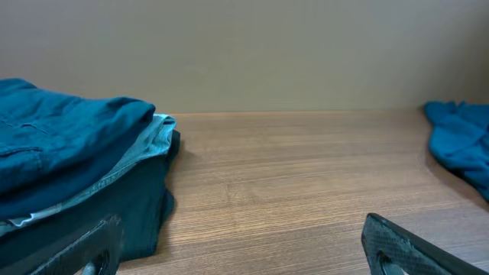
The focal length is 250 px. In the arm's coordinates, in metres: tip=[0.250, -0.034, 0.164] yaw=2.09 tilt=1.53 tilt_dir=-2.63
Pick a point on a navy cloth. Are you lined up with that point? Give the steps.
Navy cloth: at (69, 134)
Going straight down, the gripper lands: below the image
Offset right in the image ~ -0.197 m
Offset up in the image ~ 0.187 m
Image right, in the arm's axes = (cos(yaw), sin(yaw)) = (cos(2.09), sin(2.09)) = (-0.496, 0.868)
Image up, in the arm's axes = (-sin(yaw), cos(yaw)) = (-0.868, -0.496)
Move = offset right * image right + offset up * image up = -0.197 * (-0.496, 0.868) + 0.187 * (-0.868, -0.496) = (-0.065, -0.264) m
Goal = tip + move = (0.250, -0.034) + (-0.065, -0.264) = (0.185, -0.298) m
Length of the move = sqrt((-0.065)**2 + (-0.264)**2) = 0.272 m
Lined up (within 0.02 m)? 0.272 >= 0.02, so no
